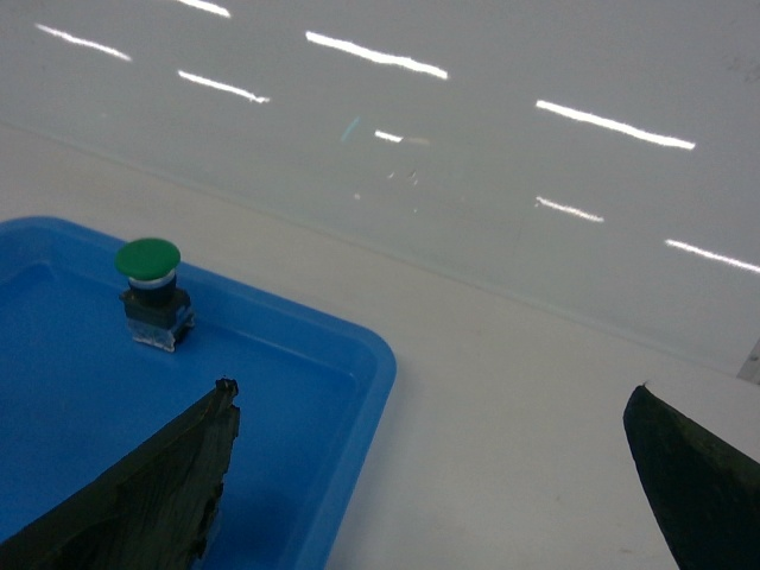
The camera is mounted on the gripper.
Operator: Tell me the distance between the camera and the tray. (in inches)
Robot: about 12 in
Operator: What lateral offset do the fingertips have to make up to be aligned with the tray? (in inches)
Robot: 8 in left
